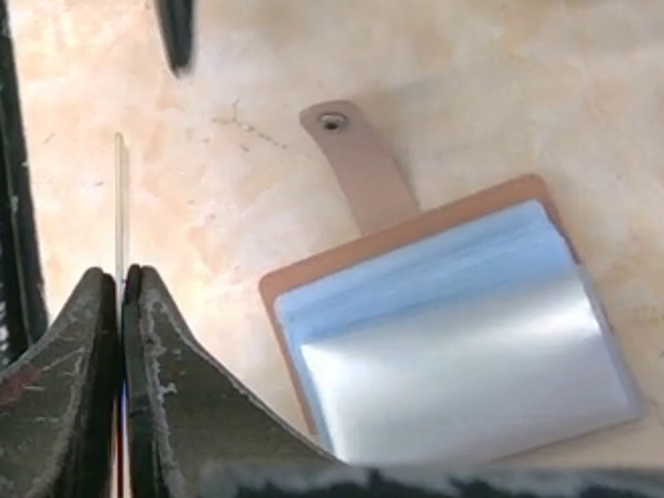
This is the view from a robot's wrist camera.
Operator: Measure the point at column 478, row 122 to the point at column 282, row 444, straight line. Report lengths in cm.
Robot: 25.7
Operator: what depth is the point at column 424, row 9 at
Report lengths in cm.
Robot: 33.2
Operator: Report the depth value at the point at column 169, row 51. Report lengths in cm.
Robot: 18.8
Operator: Not the pixel distance, the real one: how far is the point at column 268, row 69 from the point at column 280, row 446? Report lengths in cm.
Robot: 27.5
Operator: I need to know which of the point at column 280, row 446 and the point at column 478, row 122 is farther from the camera.
Robot: point at column 478, row 122
Operator: What's the camera depth reading for the point at column 282, row 444? Report lengths in cm.
Robot: 8.0
Operator: For this image, determine the depth of the point at column 268, row 69. Report lengths in cm.
Robot: 33.9
Operator: Let me check the distance from the point at column 169, row 51 to the point at column 424, row 9. Report lengths in cm.
Robot: 16.6
